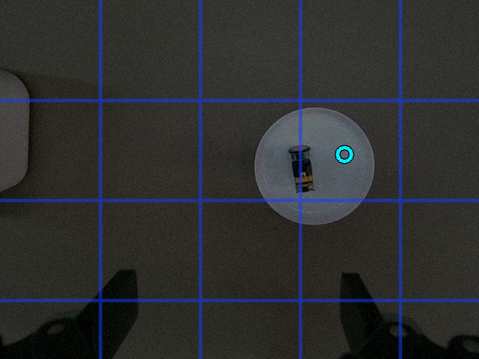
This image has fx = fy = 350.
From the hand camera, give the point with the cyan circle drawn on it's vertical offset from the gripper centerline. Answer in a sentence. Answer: Jog 16 mm up.
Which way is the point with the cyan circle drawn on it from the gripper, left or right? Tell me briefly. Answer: Should be right.
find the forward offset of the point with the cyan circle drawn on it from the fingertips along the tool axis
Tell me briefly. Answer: About 378 mm along the axis.
